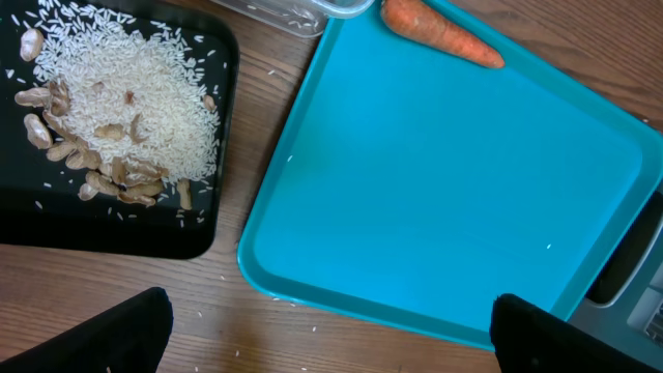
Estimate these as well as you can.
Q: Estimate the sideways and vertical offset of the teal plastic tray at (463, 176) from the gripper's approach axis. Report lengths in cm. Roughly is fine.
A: Right: 13 centimetres and down: 7 centimetres
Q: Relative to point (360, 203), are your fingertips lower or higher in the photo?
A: Lower
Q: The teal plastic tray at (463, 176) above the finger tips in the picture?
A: Yes
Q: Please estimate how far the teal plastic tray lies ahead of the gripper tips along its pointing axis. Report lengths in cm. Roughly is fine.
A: 24 centimetres
